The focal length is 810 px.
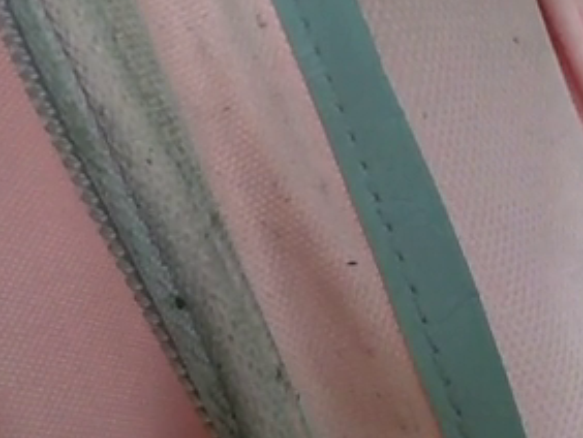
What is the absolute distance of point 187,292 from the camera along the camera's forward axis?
70mm

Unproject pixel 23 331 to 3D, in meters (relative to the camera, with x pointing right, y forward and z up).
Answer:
(-0.039, 0.118, -0.016)

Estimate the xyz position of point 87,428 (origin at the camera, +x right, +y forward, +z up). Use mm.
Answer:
(-30, 119, -31)

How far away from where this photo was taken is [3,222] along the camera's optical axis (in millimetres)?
118

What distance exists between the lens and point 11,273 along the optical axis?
11.8 centimetres

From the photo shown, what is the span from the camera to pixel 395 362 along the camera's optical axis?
0.12m

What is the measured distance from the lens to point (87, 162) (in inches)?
2.78

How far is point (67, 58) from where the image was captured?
0.233ft

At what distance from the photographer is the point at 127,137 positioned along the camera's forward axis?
0.07m

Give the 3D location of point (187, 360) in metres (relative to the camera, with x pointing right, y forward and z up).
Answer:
(-0.009, 0.070, -0.012)

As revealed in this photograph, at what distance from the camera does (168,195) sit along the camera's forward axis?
2.79 inches

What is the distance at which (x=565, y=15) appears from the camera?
183mm
